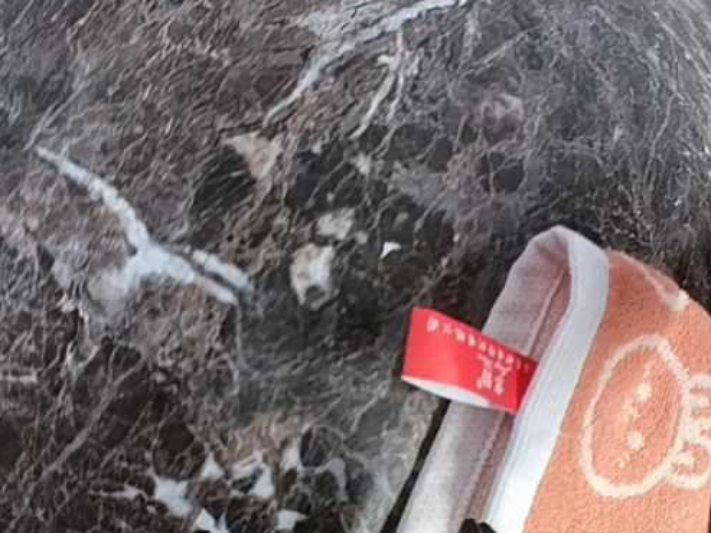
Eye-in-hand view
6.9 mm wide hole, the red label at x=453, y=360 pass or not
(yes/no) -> no
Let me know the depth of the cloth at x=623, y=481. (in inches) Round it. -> 5 in
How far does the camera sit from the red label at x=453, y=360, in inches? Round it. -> 5 in
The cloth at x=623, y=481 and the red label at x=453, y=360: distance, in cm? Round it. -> 7 cm
